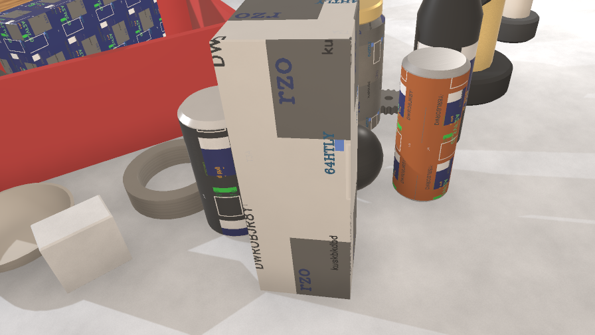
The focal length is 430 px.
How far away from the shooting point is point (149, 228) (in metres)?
0.402

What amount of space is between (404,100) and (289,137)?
0.150m

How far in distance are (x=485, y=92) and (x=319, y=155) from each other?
1.178 feet

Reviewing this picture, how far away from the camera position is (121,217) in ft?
1.371

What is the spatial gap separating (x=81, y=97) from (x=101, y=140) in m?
0.056

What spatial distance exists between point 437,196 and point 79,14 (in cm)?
43.9

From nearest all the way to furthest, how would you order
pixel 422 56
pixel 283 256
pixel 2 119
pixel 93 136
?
pixel 283 256, pixel 422 56, pixel 2 119, pixel 93 136

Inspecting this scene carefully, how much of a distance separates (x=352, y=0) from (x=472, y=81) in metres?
0.321

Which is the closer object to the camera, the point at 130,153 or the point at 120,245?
the point at 120,245

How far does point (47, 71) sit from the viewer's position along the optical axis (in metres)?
0.421

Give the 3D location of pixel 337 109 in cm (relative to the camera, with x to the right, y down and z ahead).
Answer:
(2.1, -3.1, 22.5)

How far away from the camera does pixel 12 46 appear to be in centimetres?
44.8

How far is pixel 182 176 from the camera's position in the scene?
1.519 feet

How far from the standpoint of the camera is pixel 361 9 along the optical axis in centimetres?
41.1

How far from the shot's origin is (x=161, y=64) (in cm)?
47.0

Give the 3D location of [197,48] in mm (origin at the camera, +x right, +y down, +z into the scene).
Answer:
(-112, -134, 480)

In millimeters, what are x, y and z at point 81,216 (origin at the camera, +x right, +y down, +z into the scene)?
(-173, 39, 342)

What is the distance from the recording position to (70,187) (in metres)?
0.463

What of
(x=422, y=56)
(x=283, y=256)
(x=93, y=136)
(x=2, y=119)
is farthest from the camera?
(x=93, y=136)

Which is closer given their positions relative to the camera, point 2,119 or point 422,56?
point 422,56

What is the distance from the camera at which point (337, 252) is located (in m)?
0.294

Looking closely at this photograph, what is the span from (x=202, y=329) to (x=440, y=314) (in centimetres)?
17.4

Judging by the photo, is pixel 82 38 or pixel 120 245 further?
pixel 82 38
